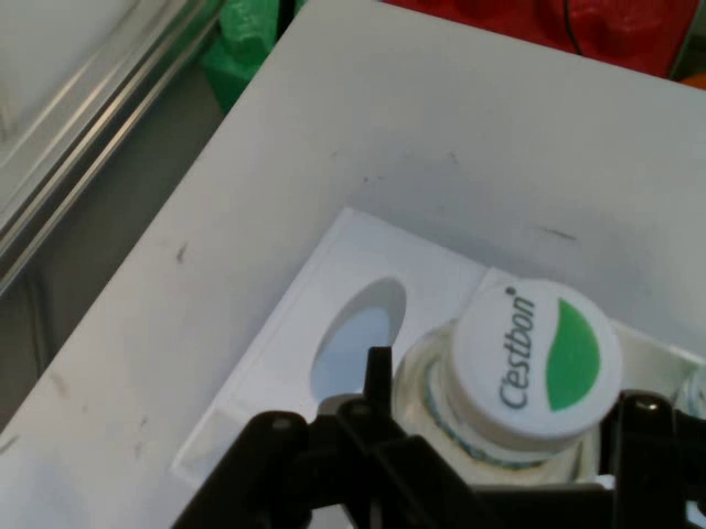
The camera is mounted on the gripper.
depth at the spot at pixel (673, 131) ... 20 inches
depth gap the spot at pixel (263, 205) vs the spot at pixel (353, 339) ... 3 inches
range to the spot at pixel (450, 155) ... 21 inches
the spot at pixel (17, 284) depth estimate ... 25 inches
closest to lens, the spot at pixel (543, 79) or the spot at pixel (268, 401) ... The spot at pixel (268, 401)
